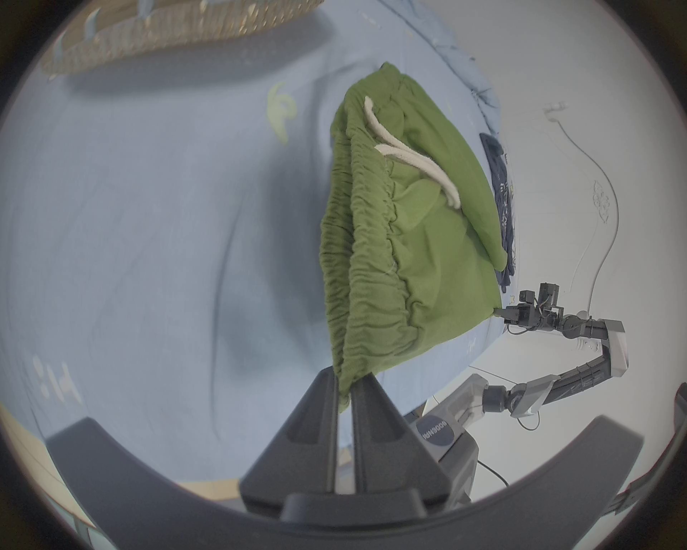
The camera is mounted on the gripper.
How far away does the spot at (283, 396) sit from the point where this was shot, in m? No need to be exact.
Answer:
0.12m
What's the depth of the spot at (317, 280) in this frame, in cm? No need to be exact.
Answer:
13cm
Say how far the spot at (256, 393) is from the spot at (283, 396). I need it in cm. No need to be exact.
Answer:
2cm
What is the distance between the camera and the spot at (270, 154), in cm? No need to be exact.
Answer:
10cm
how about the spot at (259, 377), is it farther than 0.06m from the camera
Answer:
Yes
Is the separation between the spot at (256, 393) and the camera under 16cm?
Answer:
Yes
